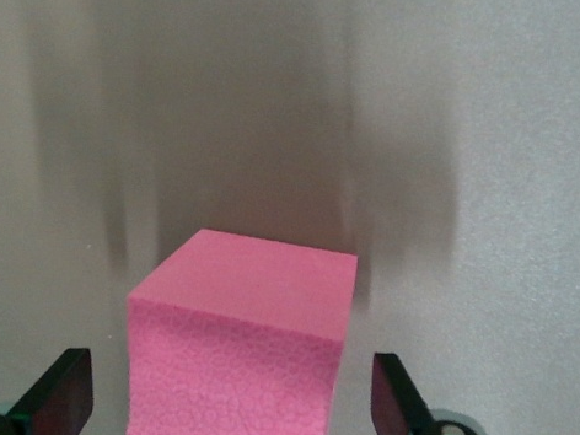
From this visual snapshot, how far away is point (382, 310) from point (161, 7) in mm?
135

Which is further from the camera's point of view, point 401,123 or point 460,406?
point 460,406

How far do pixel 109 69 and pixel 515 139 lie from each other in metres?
0.144

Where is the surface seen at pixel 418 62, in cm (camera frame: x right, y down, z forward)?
(4.1, -4.9, 15.1)

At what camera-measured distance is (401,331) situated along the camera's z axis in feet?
0.590

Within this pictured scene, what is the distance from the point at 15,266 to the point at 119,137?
87mm

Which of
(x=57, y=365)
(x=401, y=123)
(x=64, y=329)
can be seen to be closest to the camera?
(x=57, y=365)

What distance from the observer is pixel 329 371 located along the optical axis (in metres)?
0.123

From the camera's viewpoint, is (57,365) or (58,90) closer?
(57,365)

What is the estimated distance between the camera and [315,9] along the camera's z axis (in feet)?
0.501

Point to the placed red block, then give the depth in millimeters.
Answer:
[241,358], 127 millimeters

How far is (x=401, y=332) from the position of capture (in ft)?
0.590

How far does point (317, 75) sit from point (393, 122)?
3.0 cm

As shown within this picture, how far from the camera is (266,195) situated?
176 millimetres

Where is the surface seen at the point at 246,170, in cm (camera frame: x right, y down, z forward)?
(-1.6, -1.8, 17.5)

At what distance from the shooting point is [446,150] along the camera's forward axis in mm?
157

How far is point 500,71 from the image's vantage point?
0.482ft

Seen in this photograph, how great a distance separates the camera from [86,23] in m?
0.171
